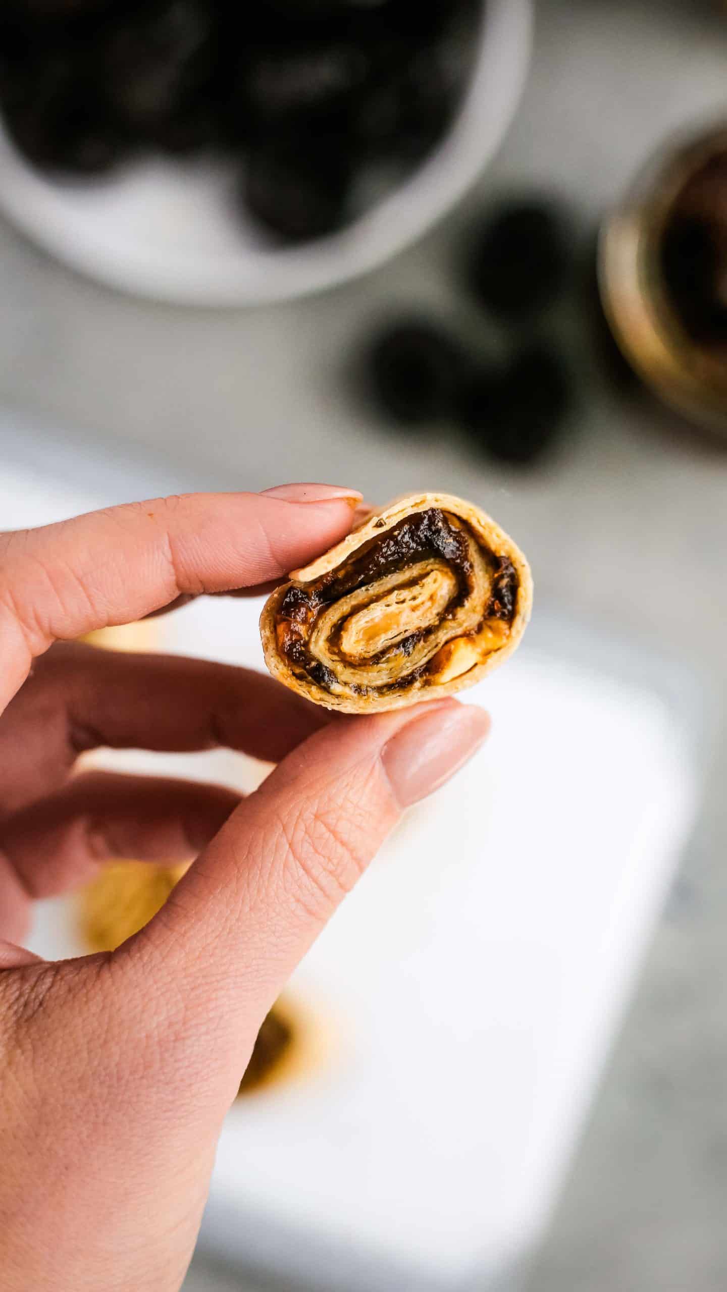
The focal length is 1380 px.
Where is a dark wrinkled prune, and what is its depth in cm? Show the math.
Pixel: (519, 259)
Opposite edges: (497, 314), (541, 202)
Size in the image = √((541 - 497)² + (314 - 202)²) = 120 px
Physical size ≈ 3.1 cm
Depth = focal length · physical size / size in the image = 1380 · 3.1 / 120 = 35.6 cm
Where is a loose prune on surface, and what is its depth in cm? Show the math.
Pixel: (518, 405)
Opposite edges: (484, 448), (559, 353)
Size in the image = √((559 - 484)² + (448 - 353)²) = 121 px
Physical size ≈ 3.1 cm
Depth = focal length · physical size / size in the image = 1380 · 3.1 / 121 = 35.4 cm
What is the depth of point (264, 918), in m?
0.245
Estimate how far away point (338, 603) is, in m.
0.246
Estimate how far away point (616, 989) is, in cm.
37.5
